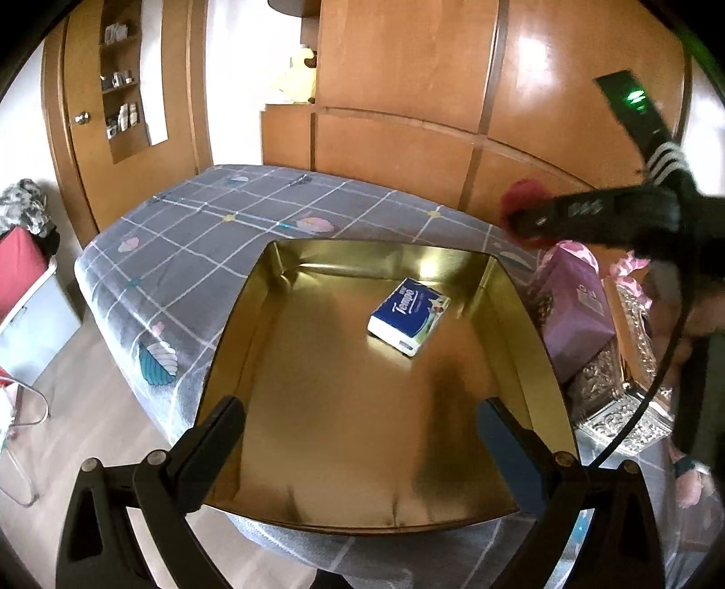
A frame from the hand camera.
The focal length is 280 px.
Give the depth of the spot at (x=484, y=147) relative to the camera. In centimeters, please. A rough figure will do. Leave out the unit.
42
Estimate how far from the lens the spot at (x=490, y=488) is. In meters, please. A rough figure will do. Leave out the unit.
0.18
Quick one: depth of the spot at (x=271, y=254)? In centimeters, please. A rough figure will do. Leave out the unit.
30
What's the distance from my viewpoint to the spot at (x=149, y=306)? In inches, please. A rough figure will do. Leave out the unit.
11
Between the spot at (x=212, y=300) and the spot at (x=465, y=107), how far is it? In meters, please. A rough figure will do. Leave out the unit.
0.53
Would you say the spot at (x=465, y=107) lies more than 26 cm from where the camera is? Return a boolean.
true
